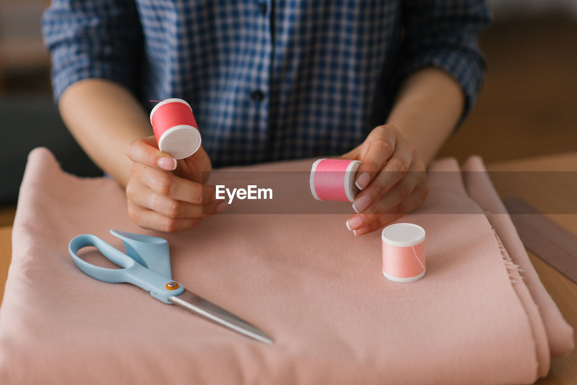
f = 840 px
The longest measurement of the spool of thread at (175, 128) is around 5.1 centimetres.
The width of the spool of thread at (175, 128) is 3.5 centimetres.
The camera sees the scissors at a depth of 67.5 centimetres.
